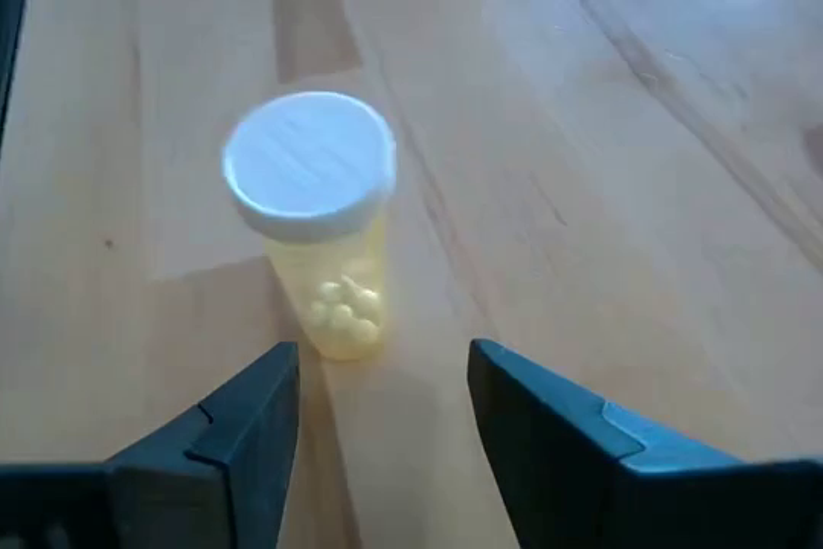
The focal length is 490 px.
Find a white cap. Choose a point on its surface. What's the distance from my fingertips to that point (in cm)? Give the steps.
Where the fingertips would meet: pixel (392, 358), depth: about 10.9 cm
White cap: pixel (310, 151), depth: about 7.5 cm
Forward = object depth - fingertip depth = 7.5 - 10.9 = -3.4 cm
Right of the fingertips: about -1.6 cm
Down from the fingertips: about -3.7 cm
Distance = sqrt(forward^2 + right^2 + down^2) = sqrt((-3.4)^2 + (-1.6)^2 + (-3.7)^2) = 5.3 cm
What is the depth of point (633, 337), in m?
0.117
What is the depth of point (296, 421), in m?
0.097
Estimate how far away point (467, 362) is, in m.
0.118
